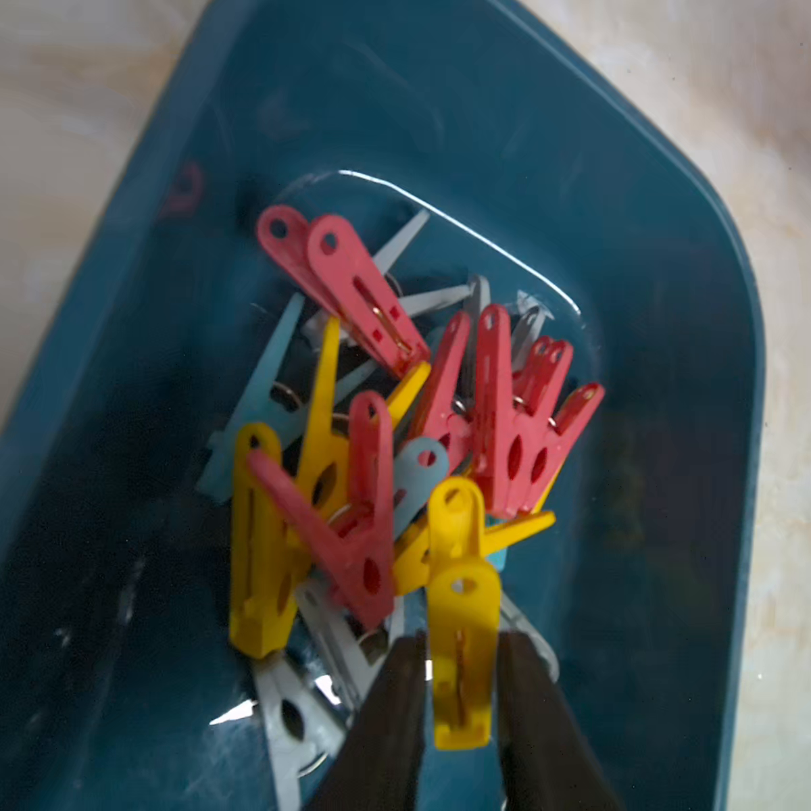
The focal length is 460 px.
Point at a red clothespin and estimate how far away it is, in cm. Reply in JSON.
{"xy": [521, 440], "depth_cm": 13.0}
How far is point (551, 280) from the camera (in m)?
0.18
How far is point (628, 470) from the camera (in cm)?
17.0
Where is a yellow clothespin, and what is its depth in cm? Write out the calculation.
Location: (462, 593)
Endpoints: (428, 613), (499, 613)
Size in the image = 499 - 428 = 71 px
True size ≈ 1.4 cm
Depth = focal length × true size / size in the image = 460 × 1.4 / 71 = 9.1 cm
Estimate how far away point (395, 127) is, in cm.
13.2
